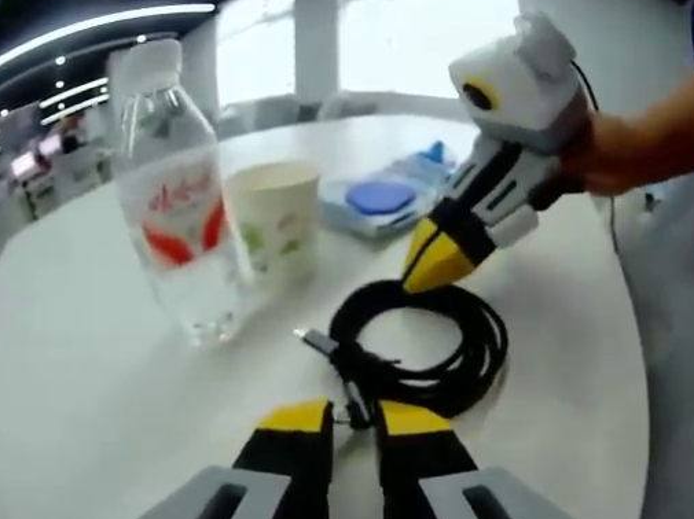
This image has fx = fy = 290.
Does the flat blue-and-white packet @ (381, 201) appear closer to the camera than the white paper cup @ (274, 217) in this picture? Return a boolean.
False
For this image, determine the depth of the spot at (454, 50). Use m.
1.925 metres.
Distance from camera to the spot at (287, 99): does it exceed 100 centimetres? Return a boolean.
True
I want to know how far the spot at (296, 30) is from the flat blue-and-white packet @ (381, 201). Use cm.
Just about 348.4 centimetres.
